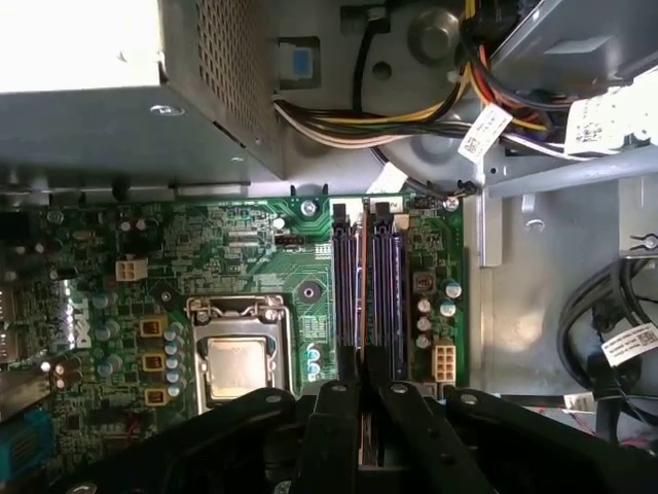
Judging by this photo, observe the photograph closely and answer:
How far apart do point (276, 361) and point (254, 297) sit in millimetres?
35

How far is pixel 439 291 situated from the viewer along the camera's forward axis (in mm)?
207

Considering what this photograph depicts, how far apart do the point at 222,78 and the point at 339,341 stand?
0.14 meters

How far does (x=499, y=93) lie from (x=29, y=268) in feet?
0.79

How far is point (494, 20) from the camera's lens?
141 millimetres

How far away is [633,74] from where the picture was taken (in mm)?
180

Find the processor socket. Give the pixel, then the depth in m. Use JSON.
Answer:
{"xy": [236, 365], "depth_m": 0.210}

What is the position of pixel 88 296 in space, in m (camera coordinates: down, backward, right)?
(0.024, -0.213, -0.127)

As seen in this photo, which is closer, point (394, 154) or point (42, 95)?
point (42, 95)

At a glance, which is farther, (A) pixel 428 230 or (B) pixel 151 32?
(A) pixel 428 230

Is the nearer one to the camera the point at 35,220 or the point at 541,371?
the point at 35,220

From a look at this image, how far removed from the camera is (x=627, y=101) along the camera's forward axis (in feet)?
0.31

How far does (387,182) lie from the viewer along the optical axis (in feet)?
0.69

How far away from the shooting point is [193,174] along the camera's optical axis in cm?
17.9

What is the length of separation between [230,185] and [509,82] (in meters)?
0.14

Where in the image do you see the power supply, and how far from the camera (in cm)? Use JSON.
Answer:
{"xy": [82, 61], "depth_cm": 6.5}

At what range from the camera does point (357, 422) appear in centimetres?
9.7

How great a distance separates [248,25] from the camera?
0.13 metres

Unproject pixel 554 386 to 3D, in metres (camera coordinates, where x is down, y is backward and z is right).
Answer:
(0.077, -0.230, 0.129)
